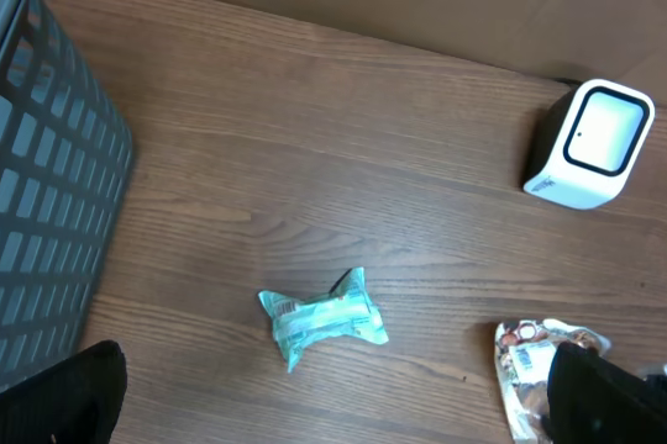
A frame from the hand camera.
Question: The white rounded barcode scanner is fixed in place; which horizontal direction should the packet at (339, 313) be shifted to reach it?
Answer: right

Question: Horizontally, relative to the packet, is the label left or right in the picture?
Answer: right

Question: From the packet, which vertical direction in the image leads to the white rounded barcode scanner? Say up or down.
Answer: up

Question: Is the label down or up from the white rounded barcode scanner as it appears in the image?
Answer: down

